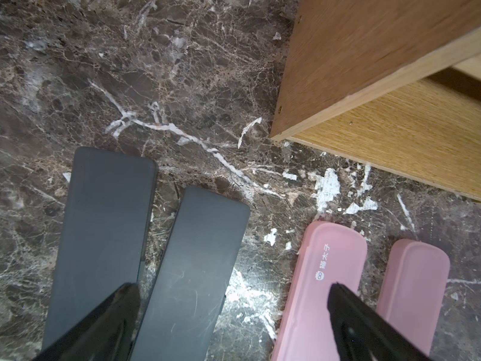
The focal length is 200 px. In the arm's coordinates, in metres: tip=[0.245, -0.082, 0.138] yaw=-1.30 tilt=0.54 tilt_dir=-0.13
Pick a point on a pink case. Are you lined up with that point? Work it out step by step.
Pink case: pixel (418, 263)
Where the gripper would land: (209, 238)
Gap right in the image ≈ 0.255 m
Gap up in the image ≈ -0.044 m
Image right, in the arm's axes = (cos(yaw), sin(yaw)) = (cos(-1.30), sin(-1.30)) = (0.267, -0.964)
Image up, in the arm's axes = (-sin(yaw), cos(yaw)) = (0.964, 0.267)
Move = gap right · image right + gap up · image up = 0.255 · (0.267, -0.964) + (-0.044) · (0.964, 0.267) = (0.026, -0.258) m
New position = tip + move = (0.245, -0.082) + (0.026, -0.258) = (0.271, -0.340) m
Distance to move = √(0.026² + (-0.258)²) = 0.259 m
Lined up (within 0.02 m)? 0.259 ≥ 0.02, so no
